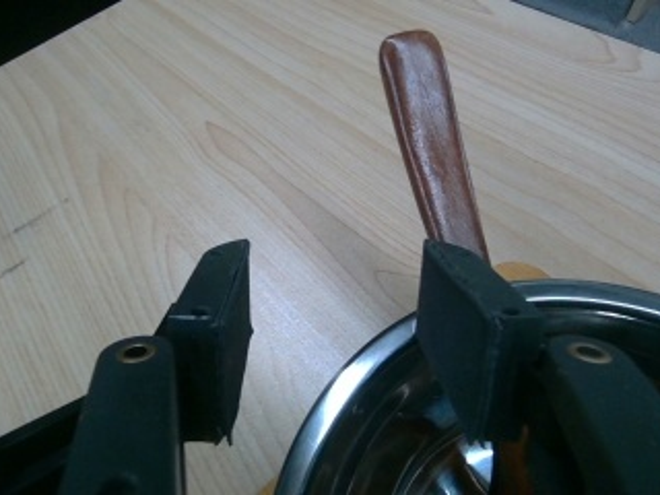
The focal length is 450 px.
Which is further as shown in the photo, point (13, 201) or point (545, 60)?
point (545, 60)

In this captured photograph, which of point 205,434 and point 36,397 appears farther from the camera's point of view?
point 36,397

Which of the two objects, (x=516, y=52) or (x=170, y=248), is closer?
(x=170, y=248)

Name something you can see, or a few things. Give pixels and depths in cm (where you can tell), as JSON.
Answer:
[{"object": "steel pot", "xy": [378, 411], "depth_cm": 11.2}, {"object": "brown wooden handle", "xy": [434, 145]}]

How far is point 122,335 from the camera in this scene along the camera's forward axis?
171 mm

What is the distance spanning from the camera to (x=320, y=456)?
99mm

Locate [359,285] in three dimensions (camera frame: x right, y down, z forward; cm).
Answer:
(1.1, 1.5, 17.6)

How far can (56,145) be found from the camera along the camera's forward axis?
235 millimetres

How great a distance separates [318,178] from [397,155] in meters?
0.038

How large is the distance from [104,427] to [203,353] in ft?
0.069

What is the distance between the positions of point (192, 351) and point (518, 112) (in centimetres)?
20.2

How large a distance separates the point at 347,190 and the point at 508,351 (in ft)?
0.451

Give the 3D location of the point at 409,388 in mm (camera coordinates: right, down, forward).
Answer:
(20, 36, 116)

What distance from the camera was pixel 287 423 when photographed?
15.0 cm

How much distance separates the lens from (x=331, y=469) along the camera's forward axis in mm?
101

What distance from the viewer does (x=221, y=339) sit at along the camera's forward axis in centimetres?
7.2

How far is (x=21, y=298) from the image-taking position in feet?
0.605

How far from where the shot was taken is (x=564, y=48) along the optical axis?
0.242 m
